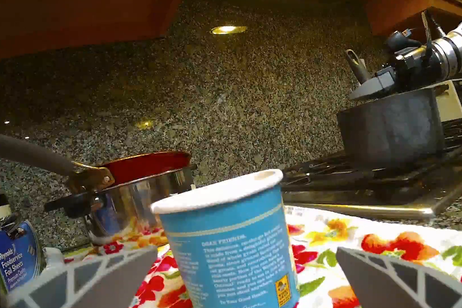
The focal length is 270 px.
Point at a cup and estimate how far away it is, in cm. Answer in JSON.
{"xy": [227, 233], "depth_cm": 14.3}
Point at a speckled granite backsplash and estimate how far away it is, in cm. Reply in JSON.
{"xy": [252, 100], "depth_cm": 81.6}
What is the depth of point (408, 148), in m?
0.379
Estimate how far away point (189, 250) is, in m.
0.150
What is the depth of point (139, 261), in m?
0.097
